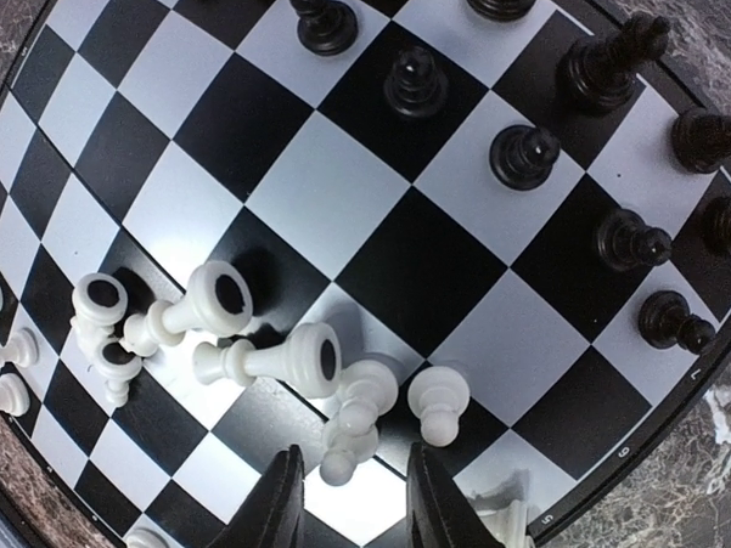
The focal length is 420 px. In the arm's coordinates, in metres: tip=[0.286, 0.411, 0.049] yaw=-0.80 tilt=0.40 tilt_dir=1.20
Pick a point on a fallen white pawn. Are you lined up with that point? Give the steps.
Fallen white pawn: at (354, 450)
Spot straight below the gripper: (354, 468)
Error right in the picture ≈ 0.000 m
Error up in the picture ≈ 0.006 m
Picture right, in the arm's axes = (cos(yaw), sin(yaw)) = (cos(-0.80), sin(-0.80)) = (0.697, -0.717)
Picture up, in the arm's axes = (-sin(yaw), cos(yaw)) = (0.717, 0.697)
Move = error right * picture right + error up * picture up = 0.000 * (0.697, -0.717) + 0.006 * (0.717, 0.697) = (0.004, 0.004) m
Goal = tip + move = (0.286, 0.411) + (0.004, 0.004) = (0.290, 0.415) m
Length of the move = sqrt(0.004^2 + 0.004^2) = 0.006 m
Lined up (within 0.02 m)? 0.006 < 0.02, so yes
